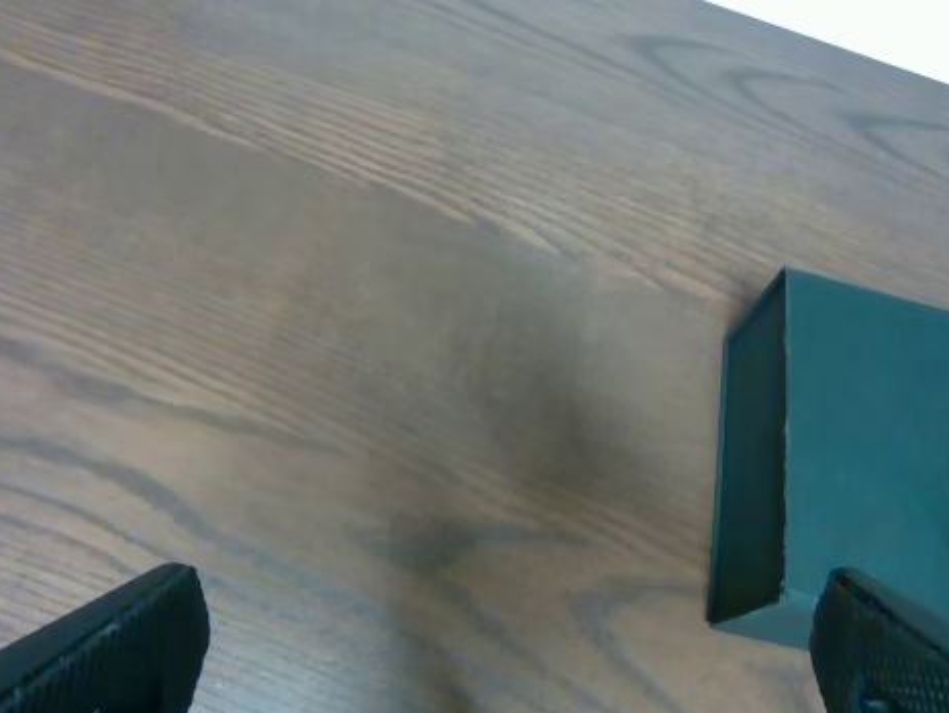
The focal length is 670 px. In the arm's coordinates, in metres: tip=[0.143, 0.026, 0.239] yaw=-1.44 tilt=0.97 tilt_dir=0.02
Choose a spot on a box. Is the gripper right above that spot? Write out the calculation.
Box: at (933, 446)
Where the gripper would land: (419, 692)
Offset right in the image ≈ 0.242 m
Offset up in the image ≈ 0.109 m
Image right, in the arm's axes = (cos(yaw), sin(yaw)) = (cos(-1.44), sin(-1.44)) = (0.130, -0.991)
Image up, in the arm's axes = (-sin(yaw), cos(yaw)) = (0.991, 0.130)
Move = offset right * image right + offset up * image up = 0.242 * (0.130, -0.991) + 0.109 * (0.991, 0.130) = (0.139, -0.226) m
New position = tip + move = (0.143, 0.026) + (0.139, -0.226) = (0.282, -0.200) m
Distance to move = sqrt(0.139^2 + (-0.226)^2) = 0.265 m
Lined up (within 0.02 m)? 0.265 >= 0.02, so no
